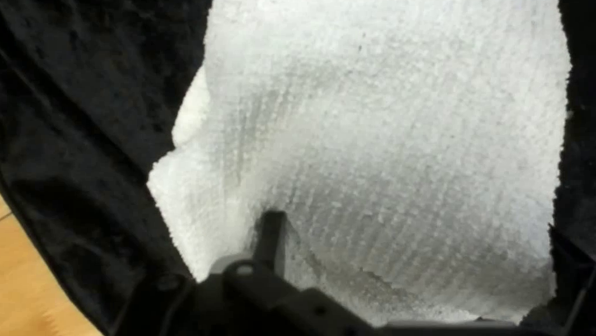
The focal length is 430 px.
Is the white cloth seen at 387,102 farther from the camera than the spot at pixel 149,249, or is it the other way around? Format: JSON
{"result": "spot at pixel 149,249"}
